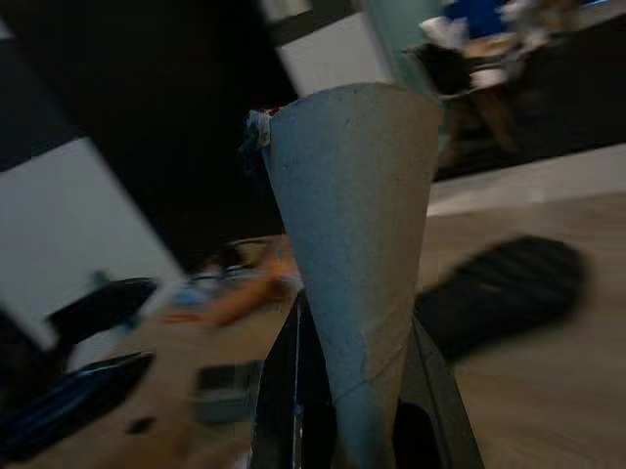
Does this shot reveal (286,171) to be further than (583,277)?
No

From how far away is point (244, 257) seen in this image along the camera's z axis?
30.24 inches

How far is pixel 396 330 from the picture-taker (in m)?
0.066

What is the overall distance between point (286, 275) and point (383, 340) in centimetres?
56.1

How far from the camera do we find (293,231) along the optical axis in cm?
6.9

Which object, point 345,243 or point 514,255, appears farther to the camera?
point 514,255

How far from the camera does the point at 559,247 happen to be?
0.361 metres

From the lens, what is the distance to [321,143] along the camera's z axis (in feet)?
0.210

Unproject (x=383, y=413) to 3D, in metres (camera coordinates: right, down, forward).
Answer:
(0.012, 0.031, 0.065)

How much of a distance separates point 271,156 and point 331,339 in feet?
0.108

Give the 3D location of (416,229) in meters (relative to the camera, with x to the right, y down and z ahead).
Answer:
(0.019, 0.000, 0.070)

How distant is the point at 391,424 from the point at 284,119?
5.5 centimetres

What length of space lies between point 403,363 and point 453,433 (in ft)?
0.044

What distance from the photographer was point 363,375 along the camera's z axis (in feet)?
0.207

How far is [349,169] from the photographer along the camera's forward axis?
64mm

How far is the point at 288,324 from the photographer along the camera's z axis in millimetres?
83

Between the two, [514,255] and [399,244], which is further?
[514,255]

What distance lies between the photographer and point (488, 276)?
1.187ft

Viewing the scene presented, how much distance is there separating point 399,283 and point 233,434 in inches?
15.57

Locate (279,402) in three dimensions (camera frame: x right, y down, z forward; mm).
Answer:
(-6, 30, 68)
